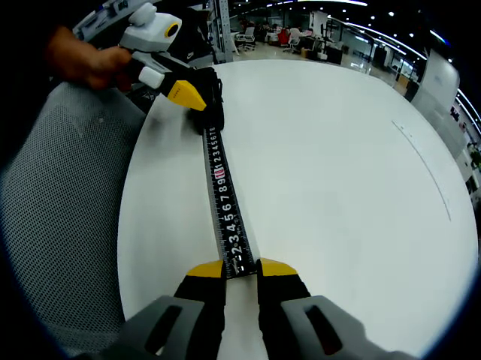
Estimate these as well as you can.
the tape measure real width ... 25mm
the tape measure z distance from camera ... 130mm
